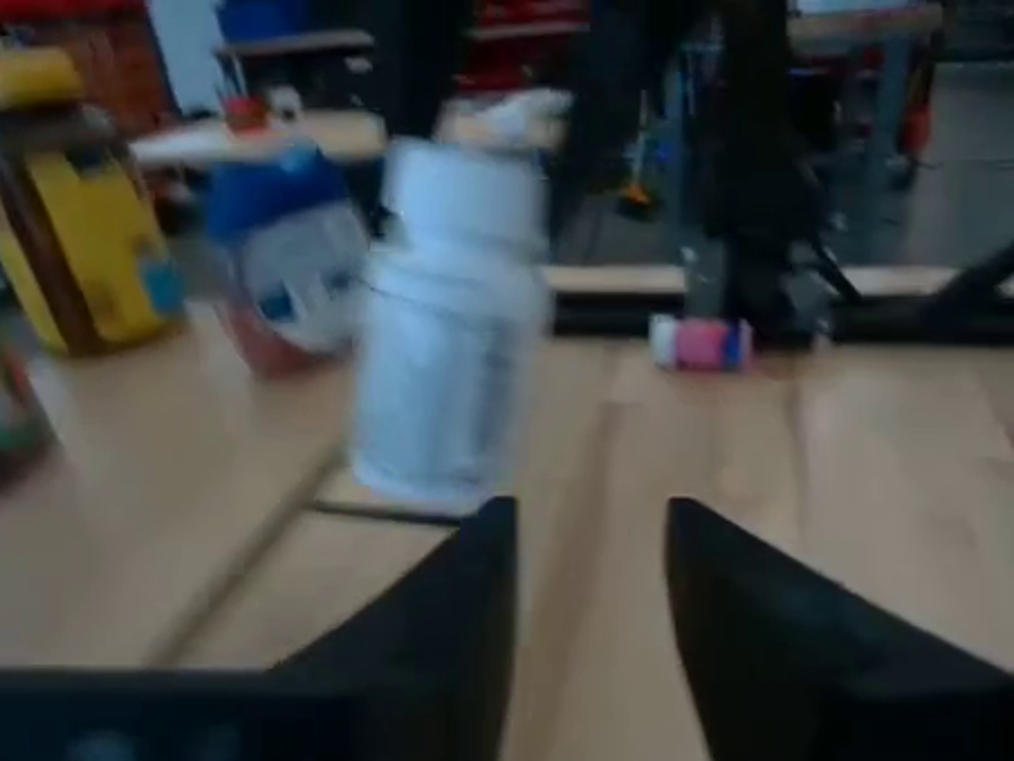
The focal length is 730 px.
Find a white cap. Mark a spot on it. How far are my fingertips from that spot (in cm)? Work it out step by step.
Where the fingertips would meet: pixel (603, 537), depth ≈ 11.0 cm
White cap: pixel (469, 191), depth ≈ 17.6 cm
Ahead = object depth - fingertip depth = 17.6 - 11.0 = 6.6 cm
Right of the fingertips ≈ -2.6 cm
Down from the fingertips ≈ -7.2 cm
Total distance = √(ahead² + right² + down²) = √(6.6² + (-2.6)² + (-7.2)²) = 10.1 cm
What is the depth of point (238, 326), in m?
0.311
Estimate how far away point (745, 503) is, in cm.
45.2
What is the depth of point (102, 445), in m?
0.287
